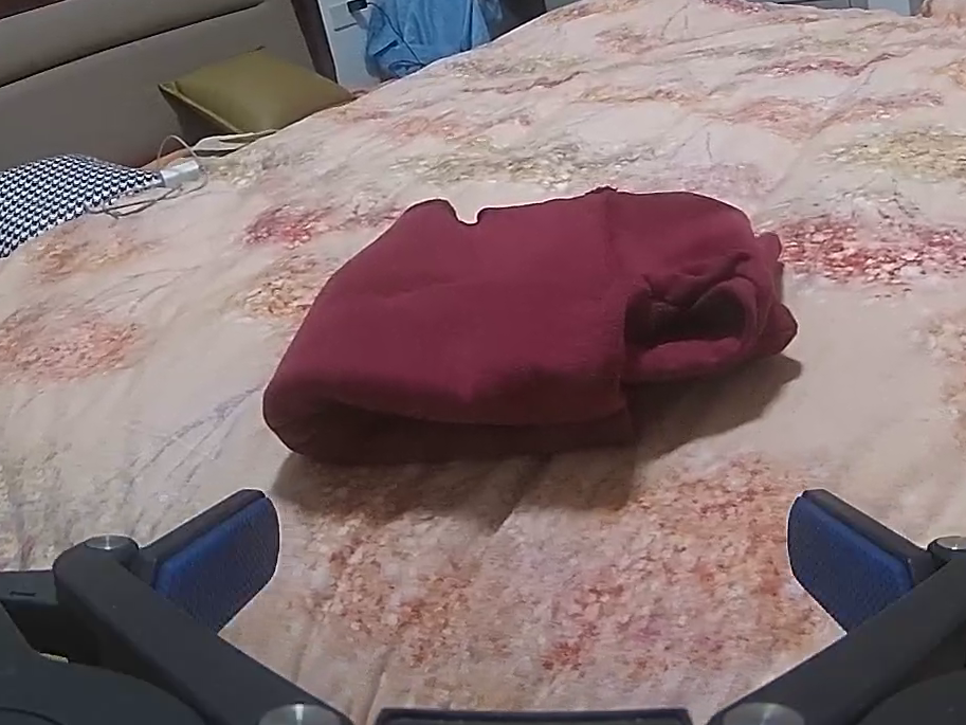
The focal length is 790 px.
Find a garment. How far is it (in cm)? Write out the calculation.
Location: (503, 333)
Edges: (292, 340), (784, 306)
Size in the image = √((784 - 292)² + (340 - 306)²) = 493 px
Actual size ≈ 25.4 cm
Distance = focal length · actual size / size in the image = 790 · 25.4 / 493 = 40.7 cm
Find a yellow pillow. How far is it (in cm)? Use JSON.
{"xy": [256, 90], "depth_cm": 189.3}
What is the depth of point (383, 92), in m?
1.551
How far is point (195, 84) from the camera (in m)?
1.828
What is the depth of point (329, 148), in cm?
112.2
